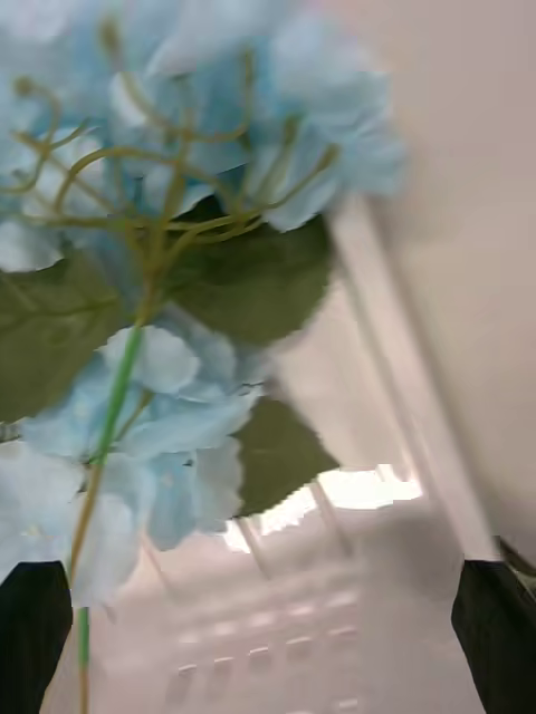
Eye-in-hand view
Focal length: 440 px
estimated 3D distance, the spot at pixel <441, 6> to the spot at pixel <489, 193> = 83 millimetres
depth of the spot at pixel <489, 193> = 202 millimetres
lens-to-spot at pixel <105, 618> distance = 278 millimetres
